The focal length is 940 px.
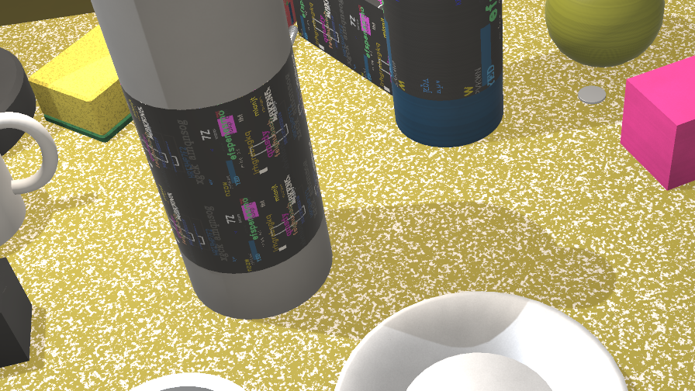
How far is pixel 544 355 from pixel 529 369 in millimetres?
11

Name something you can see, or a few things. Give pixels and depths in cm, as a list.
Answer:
- coin (592, 95): 65.2 cm

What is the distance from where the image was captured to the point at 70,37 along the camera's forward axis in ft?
2.615

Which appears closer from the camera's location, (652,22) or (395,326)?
(395,326)

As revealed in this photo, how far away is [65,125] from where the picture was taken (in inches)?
27.51

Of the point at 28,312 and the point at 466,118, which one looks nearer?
the point at 28,312

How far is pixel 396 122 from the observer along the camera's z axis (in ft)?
2.156

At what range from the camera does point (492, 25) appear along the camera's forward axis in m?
0.584

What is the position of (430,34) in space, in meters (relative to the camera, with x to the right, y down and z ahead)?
(0.051, -0.098, 0.573)

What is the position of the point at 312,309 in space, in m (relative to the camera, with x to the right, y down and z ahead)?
(-0.020, 0.066, 0.544)

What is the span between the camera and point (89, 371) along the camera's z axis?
20.91 inches

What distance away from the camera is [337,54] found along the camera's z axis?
0.717 m

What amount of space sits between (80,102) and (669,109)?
15.55 inches

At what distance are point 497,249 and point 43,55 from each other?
1.425 ft

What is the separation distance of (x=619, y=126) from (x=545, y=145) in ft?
0.172

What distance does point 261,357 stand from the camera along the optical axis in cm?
52.3

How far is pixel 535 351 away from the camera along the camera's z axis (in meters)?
0.493

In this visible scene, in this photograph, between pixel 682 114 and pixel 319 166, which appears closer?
pixel 682 114
